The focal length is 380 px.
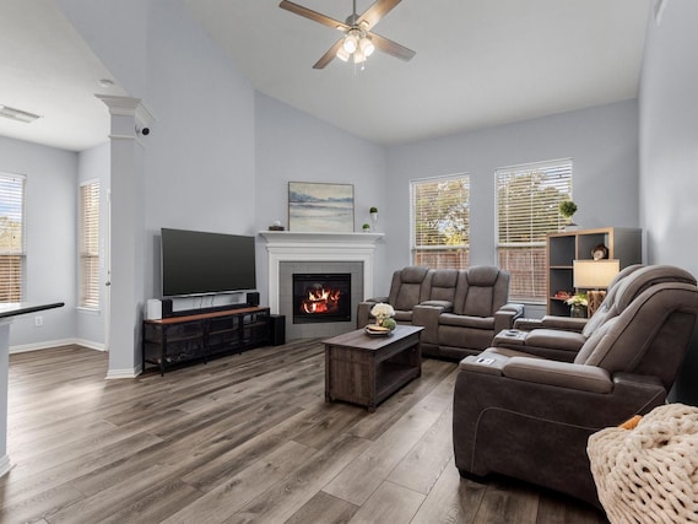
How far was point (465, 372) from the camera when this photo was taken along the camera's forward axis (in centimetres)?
204

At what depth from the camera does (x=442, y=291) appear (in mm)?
5189

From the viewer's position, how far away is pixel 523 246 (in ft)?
18.0

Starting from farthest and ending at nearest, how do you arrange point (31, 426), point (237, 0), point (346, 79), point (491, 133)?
point (491, 133) → point (346, 79) → point (237, 0) → point (31, 426)

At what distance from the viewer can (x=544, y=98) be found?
4.82m

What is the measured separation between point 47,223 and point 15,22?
3431mm

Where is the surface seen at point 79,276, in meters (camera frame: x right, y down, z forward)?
(-3.86, 0.21, 5.46)

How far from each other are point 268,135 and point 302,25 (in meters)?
1.91

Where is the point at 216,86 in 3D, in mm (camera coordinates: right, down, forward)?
(-1633, -2166, 4710)

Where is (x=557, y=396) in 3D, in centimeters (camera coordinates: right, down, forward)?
(98, 63, 179)

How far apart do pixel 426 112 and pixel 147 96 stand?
349cm

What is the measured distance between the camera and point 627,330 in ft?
5.64

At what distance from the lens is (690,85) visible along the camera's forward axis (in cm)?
192

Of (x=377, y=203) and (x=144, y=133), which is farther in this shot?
(x=377, y=203)

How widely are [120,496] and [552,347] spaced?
273 cm

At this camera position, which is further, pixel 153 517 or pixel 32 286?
pixel 32 286

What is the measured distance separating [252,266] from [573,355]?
381 cm

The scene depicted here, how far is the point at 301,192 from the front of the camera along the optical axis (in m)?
5.74

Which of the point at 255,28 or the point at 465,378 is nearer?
the point at 465,378

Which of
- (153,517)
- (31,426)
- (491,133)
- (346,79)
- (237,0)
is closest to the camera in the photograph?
(153,517)

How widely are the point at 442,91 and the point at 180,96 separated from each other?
3107 mm

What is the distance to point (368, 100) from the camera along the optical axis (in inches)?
202

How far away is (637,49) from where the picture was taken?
3.79 m
